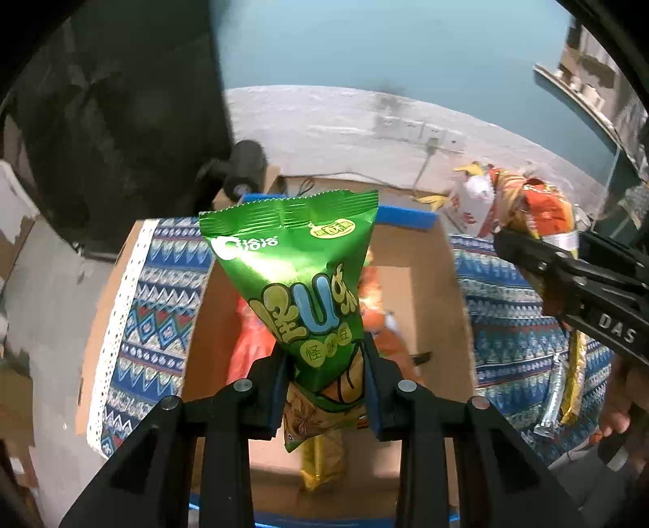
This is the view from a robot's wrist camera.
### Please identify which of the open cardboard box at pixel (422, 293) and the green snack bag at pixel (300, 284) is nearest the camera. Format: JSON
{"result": "green snack bag"}

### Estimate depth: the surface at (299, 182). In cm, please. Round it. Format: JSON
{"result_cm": 94}

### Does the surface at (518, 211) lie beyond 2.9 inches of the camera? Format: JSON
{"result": true}

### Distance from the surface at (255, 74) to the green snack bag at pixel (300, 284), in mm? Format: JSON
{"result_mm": 810}

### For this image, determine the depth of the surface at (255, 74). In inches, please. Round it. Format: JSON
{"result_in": 22}

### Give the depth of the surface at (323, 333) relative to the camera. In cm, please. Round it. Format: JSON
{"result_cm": 9}

